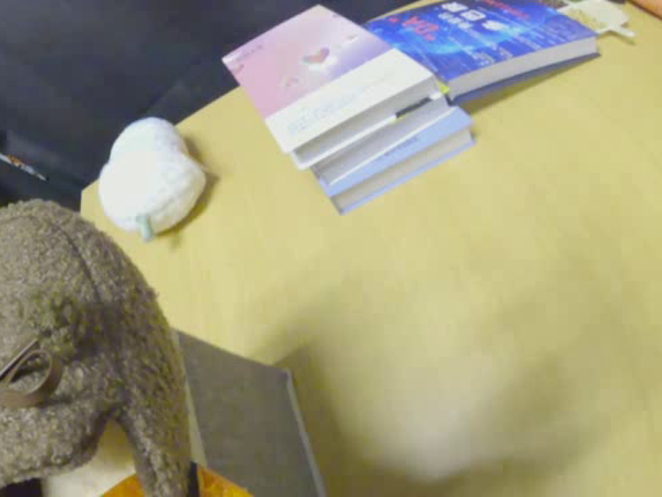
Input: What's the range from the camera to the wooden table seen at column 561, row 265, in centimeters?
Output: 35.8cm.
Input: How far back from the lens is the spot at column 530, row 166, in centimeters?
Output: 41.6cm.
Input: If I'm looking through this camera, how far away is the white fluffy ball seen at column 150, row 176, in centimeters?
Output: 49.1cm.
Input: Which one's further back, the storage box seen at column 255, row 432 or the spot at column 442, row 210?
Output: The spot at column 442, row 210.
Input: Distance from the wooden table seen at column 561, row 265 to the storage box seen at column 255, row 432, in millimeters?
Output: 301mm.
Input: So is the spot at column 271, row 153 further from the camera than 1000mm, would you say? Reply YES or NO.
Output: NO.
